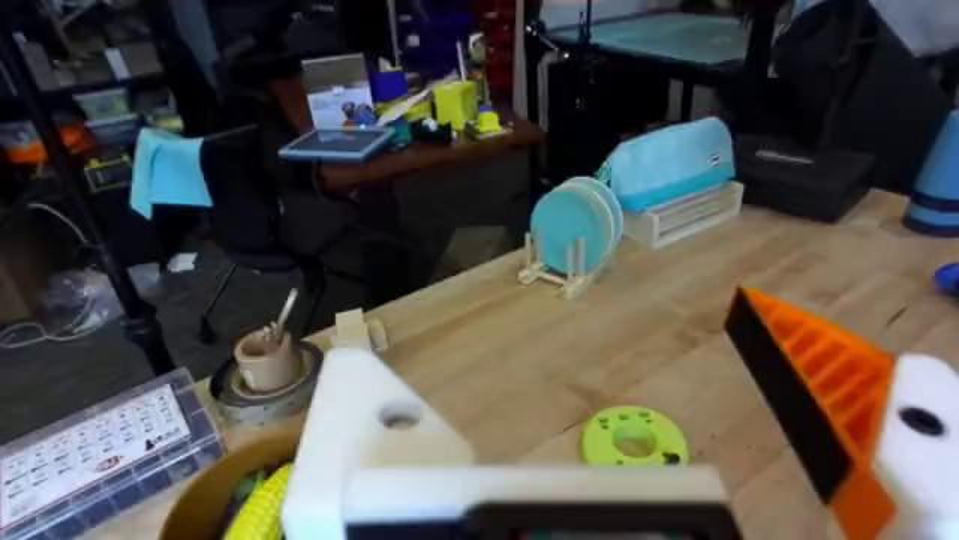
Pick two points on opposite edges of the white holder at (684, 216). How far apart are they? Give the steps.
Real size ≈ 5.9 cm
Edges: (679, 198), (691, 234)
Apparent size = √((691 − 679)² + (234 − 198)²) = 38 px
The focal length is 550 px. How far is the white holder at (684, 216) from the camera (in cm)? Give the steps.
Depth = focal length × real size / apparent size = 550 × 5.9 / 38 = 85.4 cm
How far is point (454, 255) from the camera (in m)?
2.33
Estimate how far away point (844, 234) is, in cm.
77.9
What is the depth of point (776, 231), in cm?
80.6
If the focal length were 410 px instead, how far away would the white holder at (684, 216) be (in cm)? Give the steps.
Depth = focal length × real size / apparent size = 410 × 5.9 / 38 = 63.7 cm
